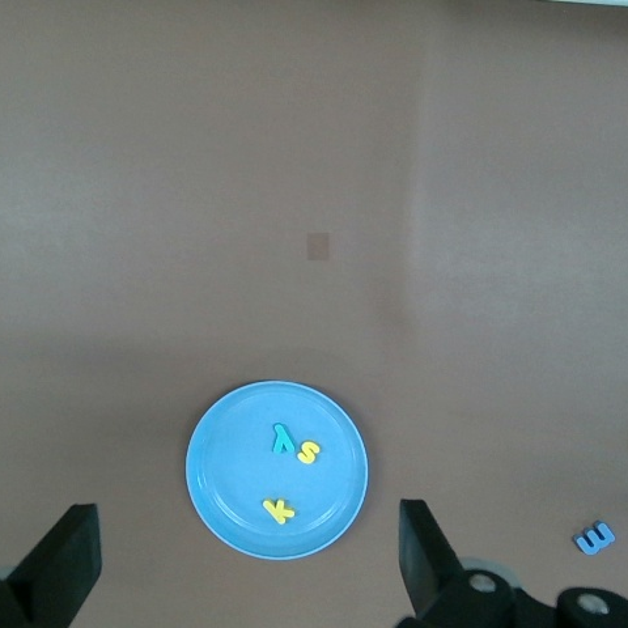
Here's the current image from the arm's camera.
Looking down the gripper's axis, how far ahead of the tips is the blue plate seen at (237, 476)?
0.392 meters
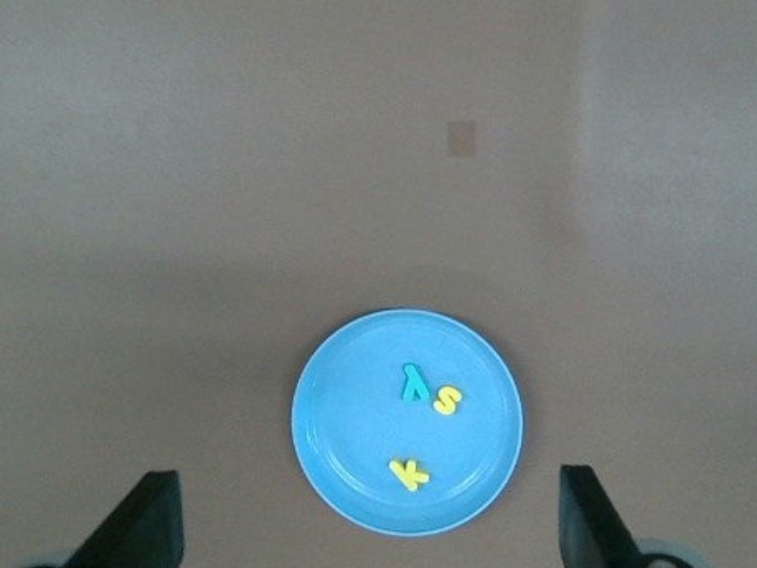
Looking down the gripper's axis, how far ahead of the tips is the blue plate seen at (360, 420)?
0.389 meters
